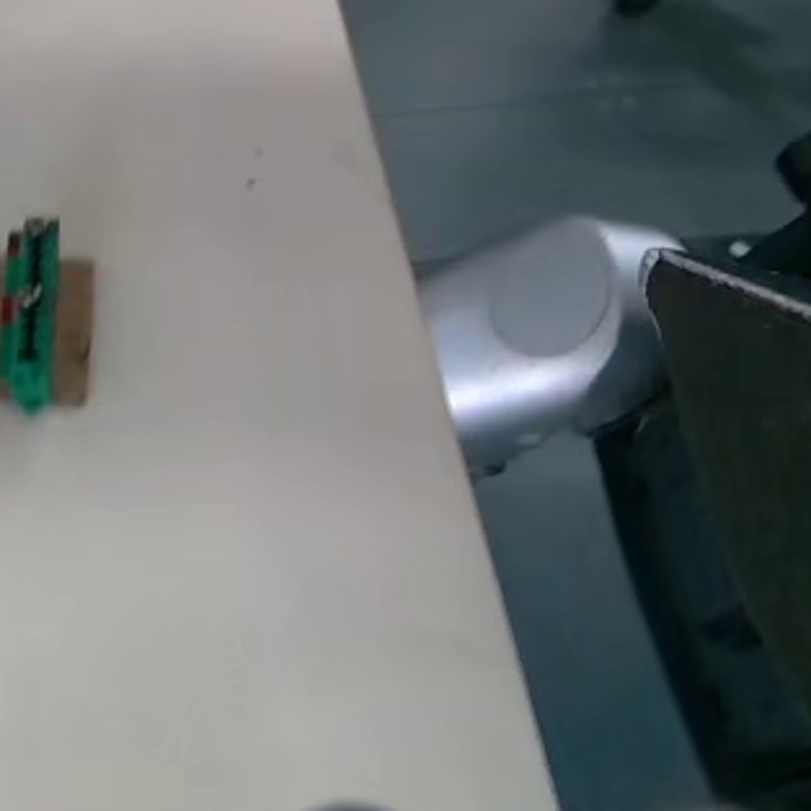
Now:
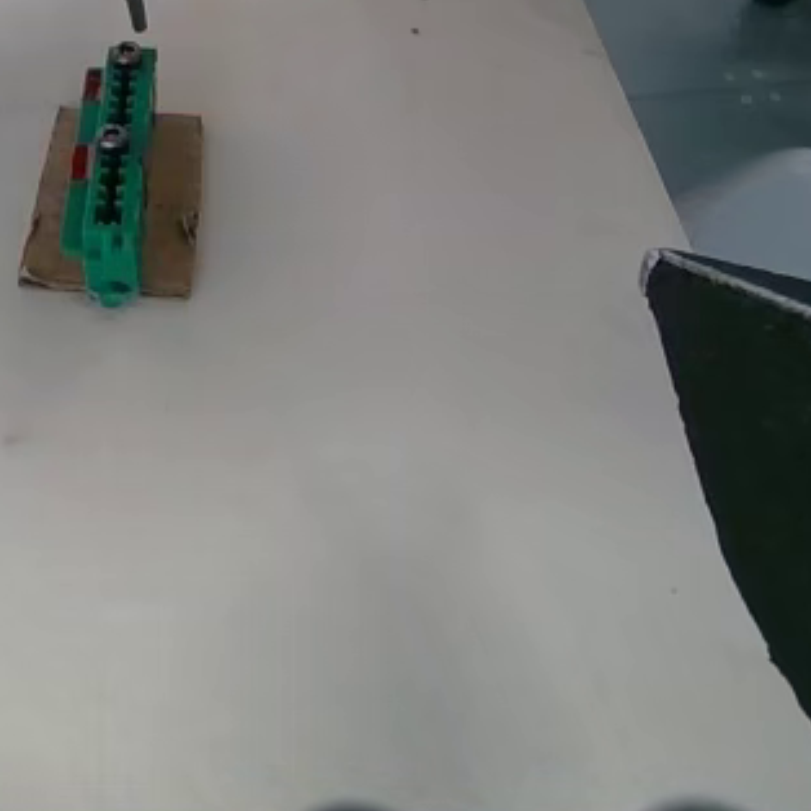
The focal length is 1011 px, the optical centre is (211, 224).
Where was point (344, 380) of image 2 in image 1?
[190, 460]
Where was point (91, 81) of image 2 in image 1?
[12, 243]
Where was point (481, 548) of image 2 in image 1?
[274, 572]
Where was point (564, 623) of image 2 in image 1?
[323, 618]
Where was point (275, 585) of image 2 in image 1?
[142, 601]
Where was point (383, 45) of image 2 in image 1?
[226, 196]
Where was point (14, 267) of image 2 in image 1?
out of view
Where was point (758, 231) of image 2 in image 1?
[544, 283]
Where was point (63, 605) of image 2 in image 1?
[6, 621]
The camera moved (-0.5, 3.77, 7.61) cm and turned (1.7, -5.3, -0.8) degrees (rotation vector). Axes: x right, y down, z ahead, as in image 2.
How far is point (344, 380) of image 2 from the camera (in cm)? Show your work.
Same point in image 1: (190, 460)
Lens distortion: small
With the camera's turn undone = (190, 460) rotated by (-1.7, 5.3, 0.8) degrees = (280, 493)
Parallax in y = 493 − 380 = 113 px
Pixels from centre = 493 − 224 = 269 px
Depth = (focal length × move down − pixels from centre × move ahead) / parallax = (1011 × 3.77 − 269 × 7.61) / 113 = (3811.47 − 2047.09) / 113 = 1764.38 / 113 = 15.6 cm
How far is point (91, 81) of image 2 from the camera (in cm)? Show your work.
Same point in image 1: (12, 243)
Lens distortion: small
With the camera's turn undone = (12, 243) rotated by (-1.7, 5.3, 0.8) degrees = (107, 270)
Parallax in y = 270 − 81 = 189 px
Pixels from centre = 270 − 224 = 46 px
Depth = (focal length × move down − pixels from centre × move ahead) / parallax = (1011 × 3.77 − 46 × 7.61) / 189 = (3811.47 − 350.06) / 189 = 3461.41 / 189 = 18.3 cm
